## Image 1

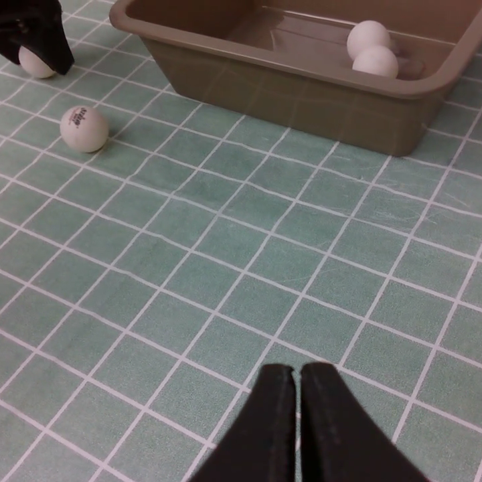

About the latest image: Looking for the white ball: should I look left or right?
left

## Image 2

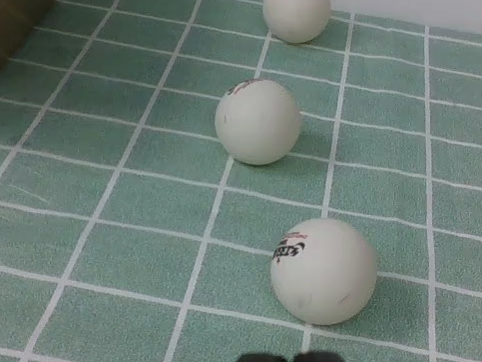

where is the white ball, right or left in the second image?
right

